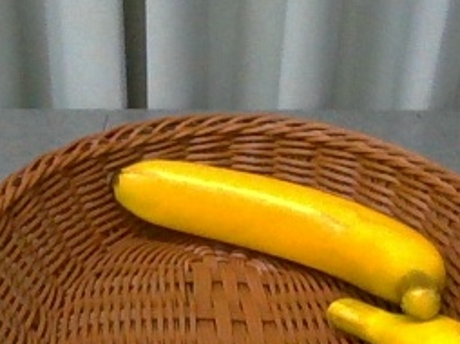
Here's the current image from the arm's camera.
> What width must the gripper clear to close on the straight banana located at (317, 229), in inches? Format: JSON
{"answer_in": 1.6}
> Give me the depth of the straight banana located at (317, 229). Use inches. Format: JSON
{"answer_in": 14.4}
